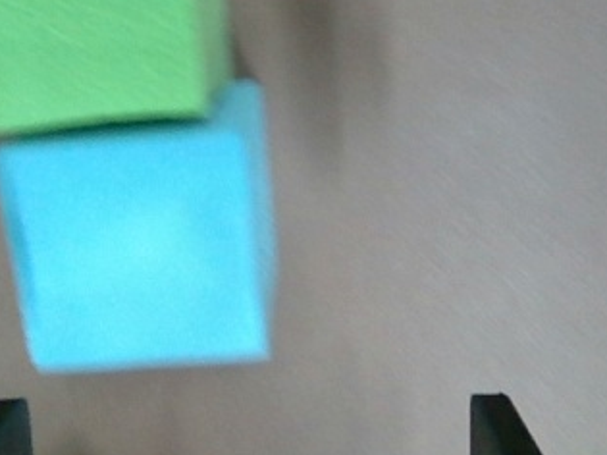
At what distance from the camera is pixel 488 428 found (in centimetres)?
13.9

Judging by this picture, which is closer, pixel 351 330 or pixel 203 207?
pixel 203 207

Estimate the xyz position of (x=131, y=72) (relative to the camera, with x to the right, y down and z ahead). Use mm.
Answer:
(-38, -35, 164)

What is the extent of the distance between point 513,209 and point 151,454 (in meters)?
0.15

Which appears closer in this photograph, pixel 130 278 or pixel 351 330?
pixel 130 278

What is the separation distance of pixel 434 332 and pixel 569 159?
72mm

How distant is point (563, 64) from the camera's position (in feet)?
0.72

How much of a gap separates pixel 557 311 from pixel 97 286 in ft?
0.49

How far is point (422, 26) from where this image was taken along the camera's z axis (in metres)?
0.22

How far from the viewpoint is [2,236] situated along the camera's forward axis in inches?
9.64

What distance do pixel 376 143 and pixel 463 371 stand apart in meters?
0.09

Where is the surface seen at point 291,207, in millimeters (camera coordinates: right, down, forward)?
(-4, -7, 239)

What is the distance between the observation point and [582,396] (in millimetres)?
263

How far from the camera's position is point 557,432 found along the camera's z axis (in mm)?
269

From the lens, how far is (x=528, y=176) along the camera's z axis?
9.19 inches

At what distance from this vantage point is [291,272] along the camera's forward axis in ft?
0.81

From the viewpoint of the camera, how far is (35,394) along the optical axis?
0.874 feet

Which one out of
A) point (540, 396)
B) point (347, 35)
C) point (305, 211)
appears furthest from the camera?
point (540, 396)

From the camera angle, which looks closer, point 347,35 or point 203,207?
point 203,207

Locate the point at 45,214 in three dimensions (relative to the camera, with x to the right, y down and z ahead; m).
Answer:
(-0.061, -0.003, 0.177)

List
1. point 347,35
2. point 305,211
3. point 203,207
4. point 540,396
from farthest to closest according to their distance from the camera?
point 540,396, point 305,211, point 347,35, point 203,207

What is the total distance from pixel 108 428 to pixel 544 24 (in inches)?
7.84

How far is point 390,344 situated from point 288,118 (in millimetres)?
85
